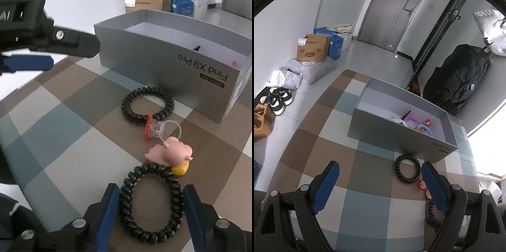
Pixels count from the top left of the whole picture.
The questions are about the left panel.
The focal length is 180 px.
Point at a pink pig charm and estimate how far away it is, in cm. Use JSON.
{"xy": [171, 153], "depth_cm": 12.6}
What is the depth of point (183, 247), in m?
0.104
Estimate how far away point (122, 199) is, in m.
0.117
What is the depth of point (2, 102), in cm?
19.8
